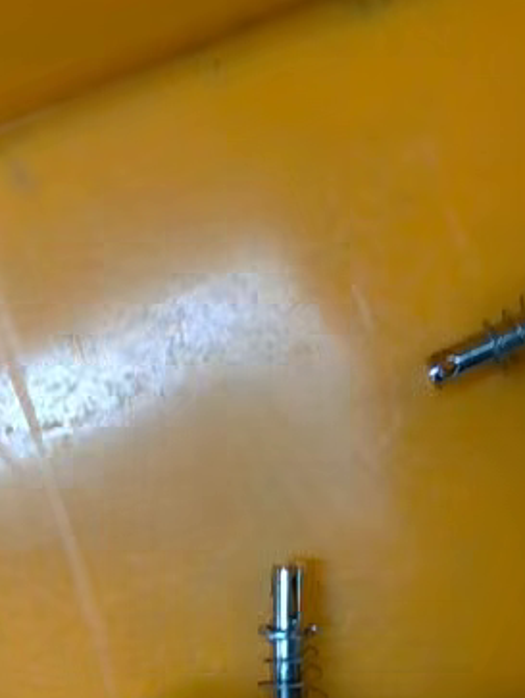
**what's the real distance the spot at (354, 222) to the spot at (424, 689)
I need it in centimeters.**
Straight line: 7.4 centimeters.

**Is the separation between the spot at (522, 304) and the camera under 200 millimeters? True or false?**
true

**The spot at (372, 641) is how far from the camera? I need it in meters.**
Maybe 0.115 meters.

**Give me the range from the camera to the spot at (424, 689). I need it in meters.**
Maybe 0.113 meters.

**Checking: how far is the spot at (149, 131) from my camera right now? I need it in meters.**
I'd say 0.128 meters.

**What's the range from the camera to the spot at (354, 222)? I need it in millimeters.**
Roughly 121 millimeters from the viewpoint.

